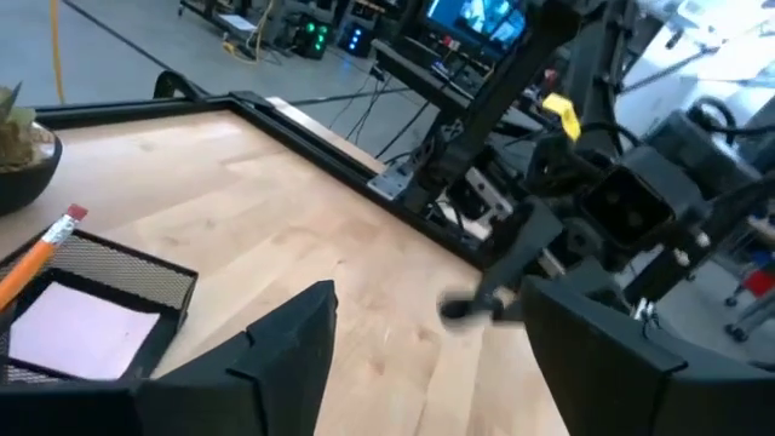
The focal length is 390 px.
- how much further forward from the gripper tips to the orange pencil at <39, 254>
(a) 1.4 centimeters (b) 3.0 centimeters (c) 12.9 centimeters (d) 6.2 centimeters
- d
- Is the orange pencil at <39, 254> left or right of the robot hand?
(a) right (b) left
- b
